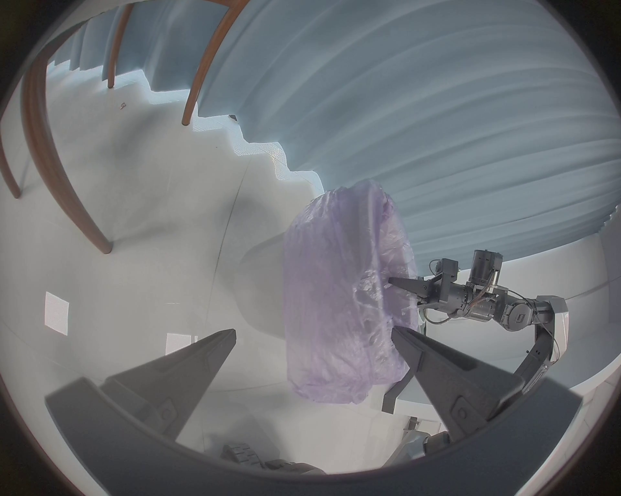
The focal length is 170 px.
**Question:** How far back from the lens is point x=231, y=159 (cm)?
**Answer:** 47.8

**Question:** Tell me the distance between point x=265, y=151 and point x=207, y=332. Measure in cm.
**Answer:** 64.0

**Question:** As seen in the photo, which lies farther from the camera: point x=358, y=176 or point x=446, y=223?
**Answer:** point x=446, y=223

**Question:** Range to point x=310, y=142 (cm)?
**Answer:** 51.9

**Question:** Depth order question: does point x=265, y=151 come after point x=190, y=148 going away from the camera? Return a boolean.
**Answer:** True

